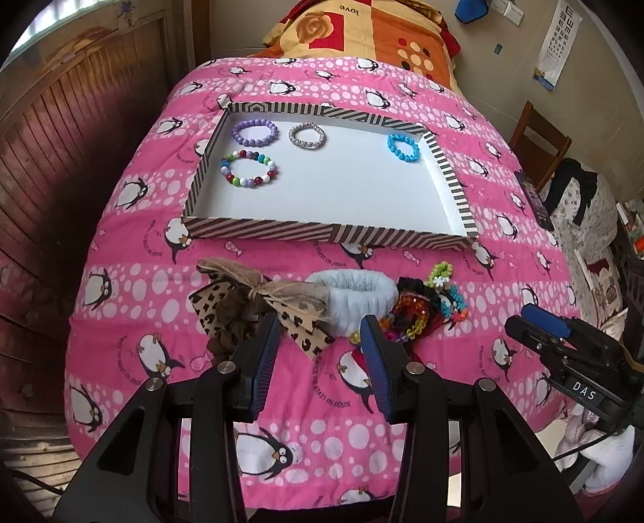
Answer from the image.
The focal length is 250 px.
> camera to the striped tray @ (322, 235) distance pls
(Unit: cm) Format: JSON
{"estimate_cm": 24.2}
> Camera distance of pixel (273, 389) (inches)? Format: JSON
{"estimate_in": 7.4}
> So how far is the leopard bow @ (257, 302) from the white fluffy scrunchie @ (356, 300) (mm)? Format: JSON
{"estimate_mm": 79}
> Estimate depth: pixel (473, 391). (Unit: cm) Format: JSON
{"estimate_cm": 6.4}
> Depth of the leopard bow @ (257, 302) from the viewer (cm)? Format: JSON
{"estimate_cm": 19.5}
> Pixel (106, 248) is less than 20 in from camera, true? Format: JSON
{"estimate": true}
